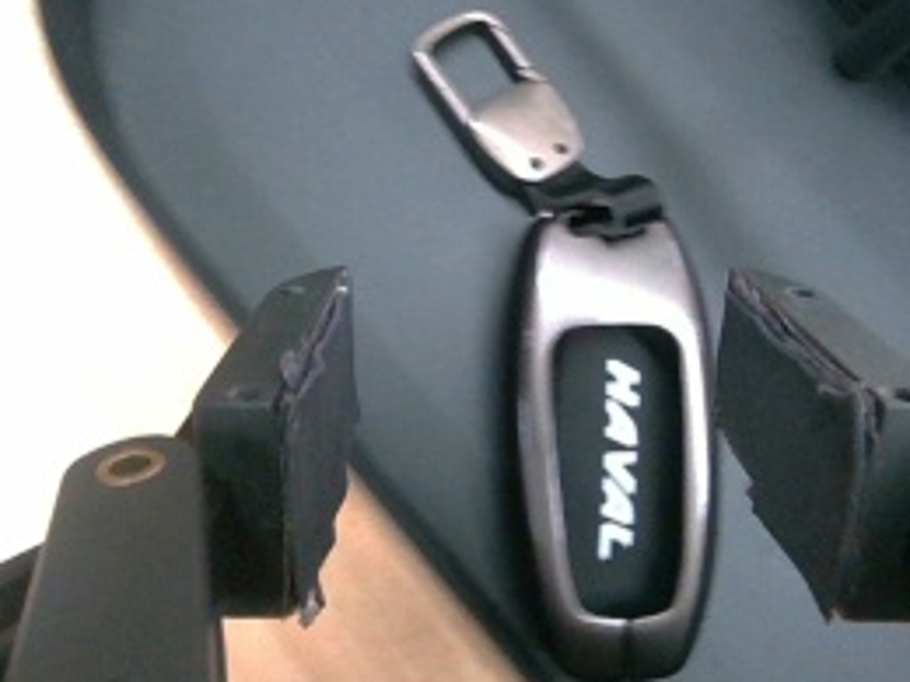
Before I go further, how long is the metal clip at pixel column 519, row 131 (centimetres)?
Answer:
approximately 4.4 cm
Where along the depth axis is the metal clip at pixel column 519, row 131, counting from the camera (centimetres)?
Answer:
approximately 16.8 cm
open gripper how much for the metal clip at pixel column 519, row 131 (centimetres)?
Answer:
approximately 2.1 cm
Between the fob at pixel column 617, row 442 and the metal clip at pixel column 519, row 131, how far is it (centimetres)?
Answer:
approximately 7.1 cm
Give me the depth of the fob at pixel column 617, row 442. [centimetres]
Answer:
approximately 14.1 cm
